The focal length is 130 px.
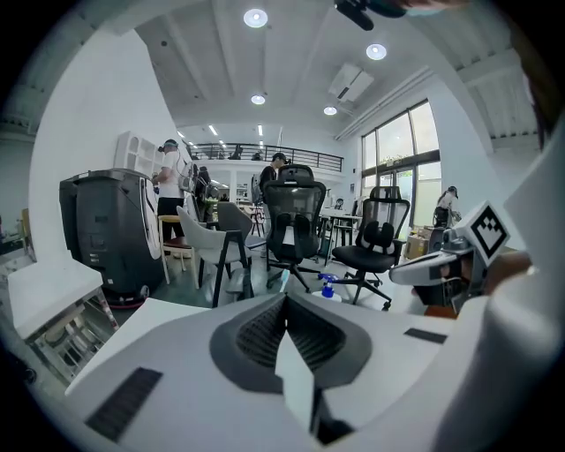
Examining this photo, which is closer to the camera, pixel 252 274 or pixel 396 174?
pixel 252 274

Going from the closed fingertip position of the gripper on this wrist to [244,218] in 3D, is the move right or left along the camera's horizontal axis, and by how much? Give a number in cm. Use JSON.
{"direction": "left", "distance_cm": 33.2}

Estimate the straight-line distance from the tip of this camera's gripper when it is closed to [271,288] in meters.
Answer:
1.26

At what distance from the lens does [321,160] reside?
17.601ft

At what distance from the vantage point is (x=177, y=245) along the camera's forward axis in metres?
1.02

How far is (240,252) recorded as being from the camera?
0.88m

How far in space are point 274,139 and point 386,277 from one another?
617.0 cm

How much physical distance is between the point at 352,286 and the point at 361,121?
224.31 inches

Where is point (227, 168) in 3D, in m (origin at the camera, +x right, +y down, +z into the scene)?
(-2.273, -2.393, 4.927)

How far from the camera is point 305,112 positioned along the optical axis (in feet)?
14.77

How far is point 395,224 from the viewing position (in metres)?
1.05

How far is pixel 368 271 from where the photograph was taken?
0.90 metres

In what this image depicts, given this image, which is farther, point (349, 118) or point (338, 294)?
point (349, 118)

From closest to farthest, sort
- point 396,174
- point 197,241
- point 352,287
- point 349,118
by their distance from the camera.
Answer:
point 197,241 → point 352,287 → point 396,174 → point 349,118

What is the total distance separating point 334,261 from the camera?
1.98 meters

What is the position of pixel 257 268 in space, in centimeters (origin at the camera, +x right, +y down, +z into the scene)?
(-32.6, 53.2, 161.9)

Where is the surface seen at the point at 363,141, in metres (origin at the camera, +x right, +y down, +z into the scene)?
(3.410, -3.637, 4.597)

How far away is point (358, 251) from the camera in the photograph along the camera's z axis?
3.952ft

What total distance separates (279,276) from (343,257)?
2.118ft

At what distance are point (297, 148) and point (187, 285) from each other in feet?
19.61

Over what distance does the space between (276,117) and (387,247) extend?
6114 millimetres

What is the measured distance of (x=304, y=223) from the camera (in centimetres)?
112.3

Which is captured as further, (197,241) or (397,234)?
(397,234)

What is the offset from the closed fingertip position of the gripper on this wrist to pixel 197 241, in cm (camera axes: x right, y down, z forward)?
(-54.2, 3.8, 63.3)

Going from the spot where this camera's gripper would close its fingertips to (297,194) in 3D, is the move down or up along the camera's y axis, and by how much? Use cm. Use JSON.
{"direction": "up", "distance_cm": 30.9}

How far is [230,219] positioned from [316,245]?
0.78 m

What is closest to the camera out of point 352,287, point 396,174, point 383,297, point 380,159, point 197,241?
point 197,241
